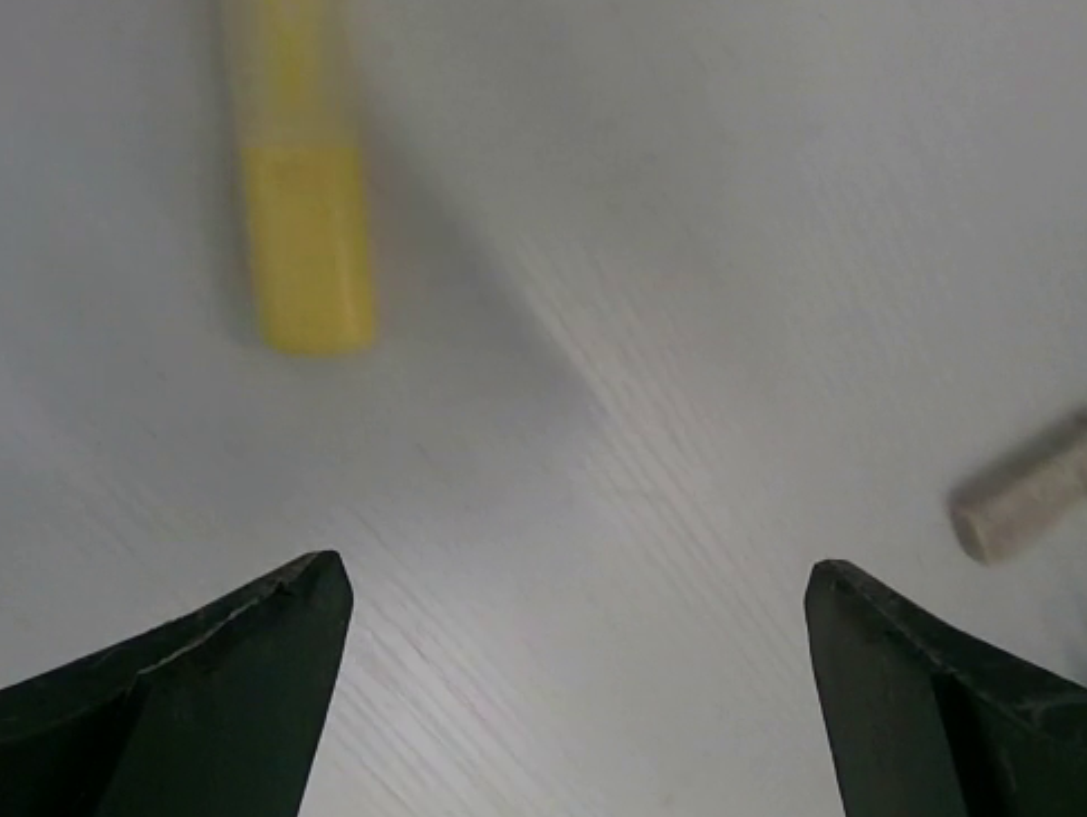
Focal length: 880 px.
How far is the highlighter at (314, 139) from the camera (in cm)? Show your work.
Physical size ≈ 2.3 cm
Edges: (240, 147), (358, 135)
Size in the image = √((358 - 240)² + (147 - 135)²) = 119 px
Depth = focal length × physical size / size in the image = 880 × 2.3 / 119 = 17.0 cm
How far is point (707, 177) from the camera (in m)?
0.211
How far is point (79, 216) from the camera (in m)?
0.179
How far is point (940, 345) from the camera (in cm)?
24.0
